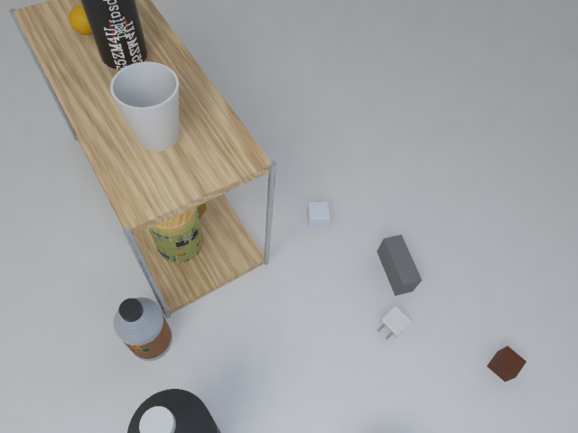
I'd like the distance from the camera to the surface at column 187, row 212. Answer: approx. 71.7 centimetres
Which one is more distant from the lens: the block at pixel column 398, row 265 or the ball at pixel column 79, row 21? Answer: the block
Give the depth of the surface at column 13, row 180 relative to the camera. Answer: approx. 89.0 centimetres
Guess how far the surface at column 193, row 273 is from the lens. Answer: approx. 80.0 centimetres
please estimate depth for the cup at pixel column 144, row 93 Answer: approx. 56.4 centimetres
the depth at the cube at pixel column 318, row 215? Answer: approx. 85.4 centimetres
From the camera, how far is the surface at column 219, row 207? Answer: approx. 87.4 centimetres
